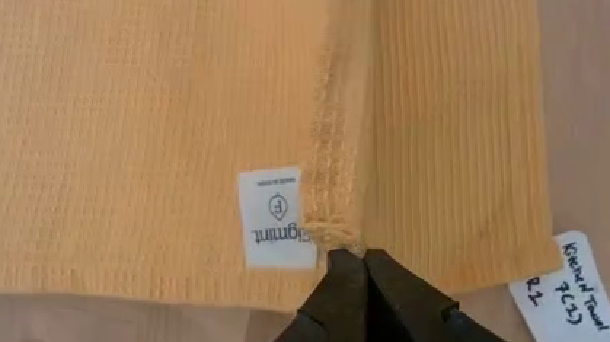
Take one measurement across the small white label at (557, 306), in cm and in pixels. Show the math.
Real span ≈ 3.4 cm
Opposite edges: (526, 320), (602, 286)
Apparent span = √((602 - 526)² + (320 - 286)²) = 83 px
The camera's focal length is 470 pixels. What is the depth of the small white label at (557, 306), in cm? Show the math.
Depth = focal length × real span / apparent span = 470 × 3.4 / 83 = 19.3 cm
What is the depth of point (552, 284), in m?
0.19
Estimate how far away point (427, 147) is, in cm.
19.9
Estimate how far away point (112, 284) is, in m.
0.20
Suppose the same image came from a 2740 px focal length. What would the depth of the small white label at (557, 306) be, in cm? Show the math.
Depth = focal length × real span / apparent span = 2740 × 3.4 / 83 = 112.2 cm
